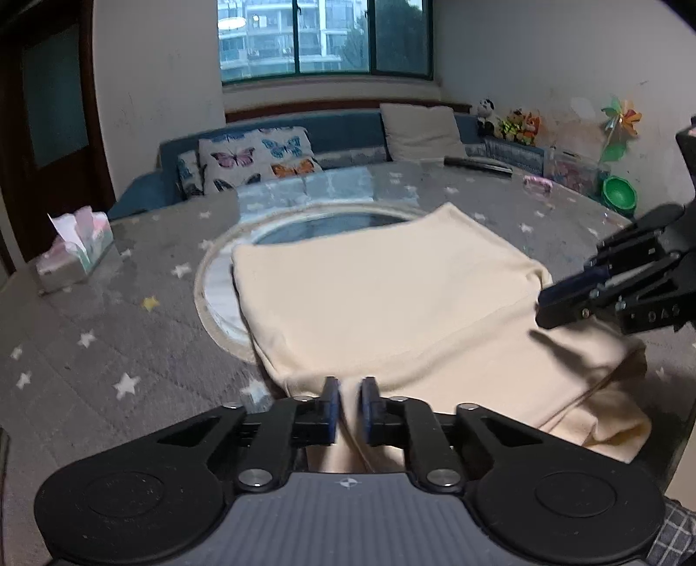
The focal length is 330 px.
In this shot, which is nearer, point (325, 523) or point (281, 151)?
point (325, 523)

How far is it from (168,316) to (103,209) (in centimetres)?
205.3

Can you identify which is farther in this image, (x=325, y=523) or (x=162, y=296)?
(x=162, y=296)

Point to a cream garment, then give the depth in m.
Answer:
[392,305], 0.261 m

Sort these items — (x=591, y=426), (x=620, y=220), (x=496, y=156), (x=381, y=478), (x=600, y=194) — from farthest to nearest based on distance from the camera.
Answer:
(x=496, y=156) → (x=600, y=194) → (x=620, y=220) → (x=591, y=426) → (x=381, y=478)

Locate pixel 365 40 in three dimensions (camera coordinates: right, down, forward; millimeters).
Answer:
(137, -2420, 2196)

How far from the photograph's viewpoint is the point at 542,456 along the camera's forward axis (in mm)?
61

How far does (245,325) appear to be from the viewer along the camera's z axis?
25.2 centimetres

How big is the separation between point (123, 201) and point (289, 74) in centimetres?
184.4

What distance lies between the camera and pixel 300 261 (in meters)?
0.318

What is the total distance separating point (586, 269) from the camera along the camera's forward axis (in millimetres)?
187

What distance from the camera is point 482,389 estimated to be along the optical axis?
17.9 cm

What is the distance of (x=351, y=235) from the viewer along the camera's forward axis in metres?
0.363

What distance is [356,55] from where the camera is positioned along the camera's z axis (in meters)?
2.258

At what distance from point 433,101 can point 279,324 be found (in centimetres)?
303.3

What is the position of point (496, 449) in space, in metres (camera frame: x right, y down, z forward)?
(0.036, 0.035, 0.068)

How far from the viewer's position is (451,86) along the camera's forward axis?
2.444 m

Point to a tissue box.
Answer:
(74, 253)

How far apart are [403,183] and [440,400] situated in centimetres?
46.2

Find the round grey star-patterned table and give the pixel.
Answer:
(109,348)
